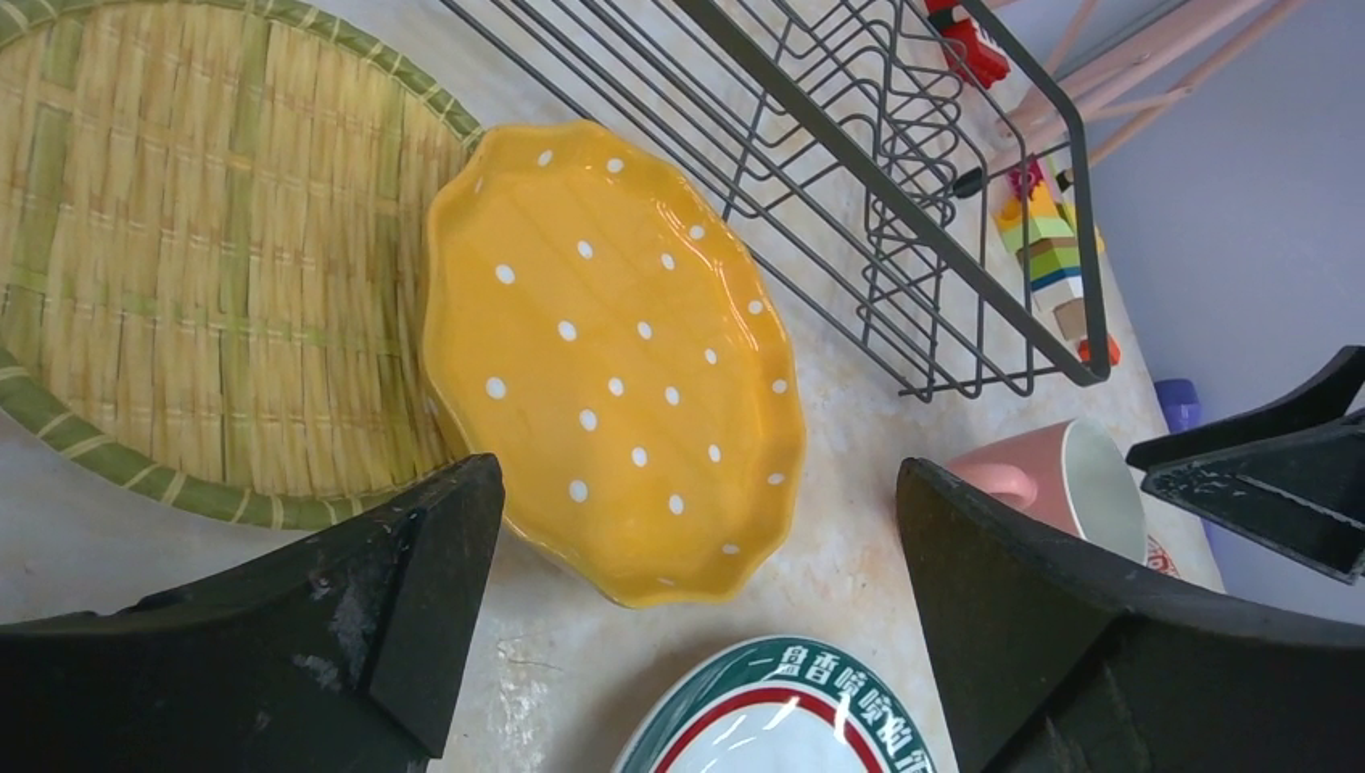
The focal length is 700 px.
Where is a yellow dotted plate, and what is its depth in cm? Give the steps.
Pixel: (609, 350)
Edges: (470, 163), (754, 568)
Size in pixels = √((754 − 470)² + (568 − 163)²) = 495 px
Physical size ≈ 18.3 cm
Distance = focal length × physical size ÷ size in pixels = 700 × 18.3 ÷ 495 = 25.9 cm
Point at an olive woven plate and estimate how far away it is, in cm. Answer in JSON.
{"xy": [234, 148], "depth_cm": 21.8}
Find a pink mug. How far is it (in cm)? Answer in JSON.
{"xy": [1055, 471], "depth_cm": 31.5}
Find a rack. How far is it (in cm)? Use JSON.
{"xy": [804, 105], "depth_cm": 24.8}
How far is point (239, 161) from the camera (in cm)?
21.8
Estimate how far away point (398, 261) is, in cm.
24.8
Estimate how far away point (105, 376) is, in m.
0.17
